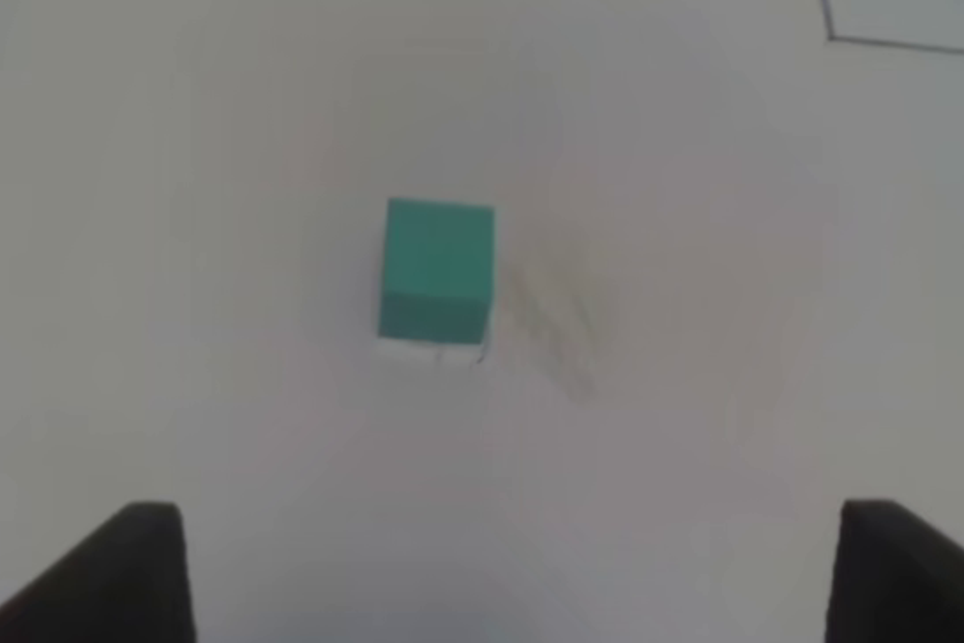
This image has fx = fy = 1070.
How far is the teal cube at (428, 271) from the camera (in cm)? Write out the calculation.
Physical size ≈ 3.9 cm
Edges: (383, 269), (493, 276)
Size in the image = √((493 − 383)² + (276 − 269)²) = 110 px
Depth = focal length × physical size / size in the image = 1070 × 3.9 / 110 = 37.9 cm
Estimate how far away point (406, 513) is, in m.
0.390
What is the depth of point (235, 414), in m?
0.399
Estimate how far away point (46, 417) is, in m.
0.389
